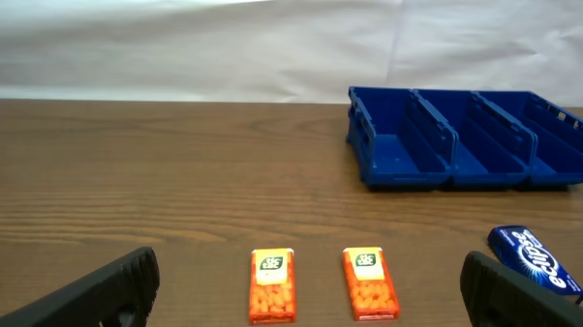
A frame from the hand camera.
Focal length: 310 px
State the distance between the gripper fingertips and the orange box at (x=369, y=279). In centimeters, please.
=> 19.8
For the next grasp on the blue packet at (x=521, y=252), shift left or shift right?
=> right
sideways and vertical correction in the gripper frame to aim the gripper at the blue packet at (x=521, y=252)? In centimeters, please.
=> right by 19.1 / down by 13.5
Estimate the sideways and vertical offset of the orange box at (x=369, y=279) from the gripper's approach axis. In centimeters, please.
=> right by 4.9 / down by 14.4
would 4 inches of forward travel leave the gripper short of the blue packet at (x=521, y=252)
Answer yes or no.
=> yes
